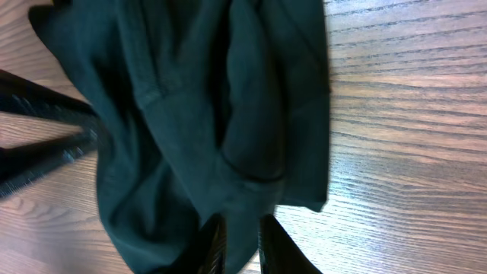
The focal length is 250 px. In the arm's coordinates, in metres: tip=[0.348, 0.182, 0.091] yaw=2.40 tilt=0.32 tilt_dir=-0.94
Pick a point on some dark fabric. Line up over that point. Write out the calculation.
Dark fabric: pixel (196, 72)
Where the gripper would land: (281, 142)
Offset right in the picture: about -0.065 m
Offset up in the picture: about 0.045 m
Picture right, in the arm's axes = (cos(yaw), sin(yaw)) = (cos(2.40), sin(2.40)) = (-0.737, 0.675)
Picture up, in the arm's axes = (-sin(yaw), cos(yaw)) = (-0.675, -0.737)
Move = offset right * picture right + offset up * picture up = -0.065 * (-0.737, 0.675) + 0.045 * (-0.675, -0.737) = (0.018, -0.077) m
New position = tip + move = (0.348, 0.182) + (0.018, -0.077) = (0.366, 0.105) m
Length of the move = sqrt(0.018^2 + (-0.077)^2) = 0.079 m
Lined up already (within 0.02 m)? 0.079 >= 0.02, so no
